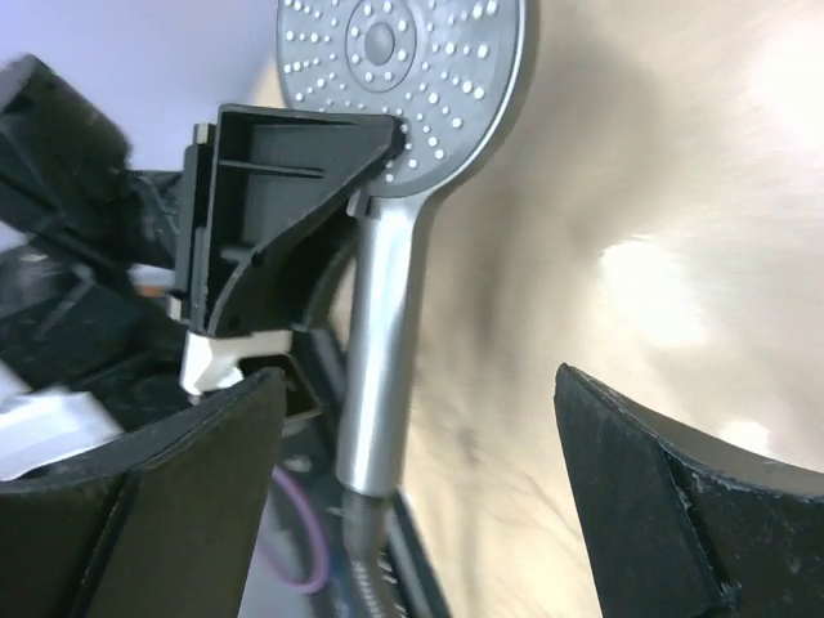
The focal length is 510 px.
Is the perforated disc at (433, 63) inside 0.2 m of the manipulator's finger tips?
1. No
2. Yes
2. Yes
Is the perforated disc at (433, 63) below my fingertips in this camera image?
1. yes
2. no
2. no
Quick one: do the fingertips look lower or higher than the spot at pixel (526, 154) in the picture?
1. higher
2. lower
2. lower
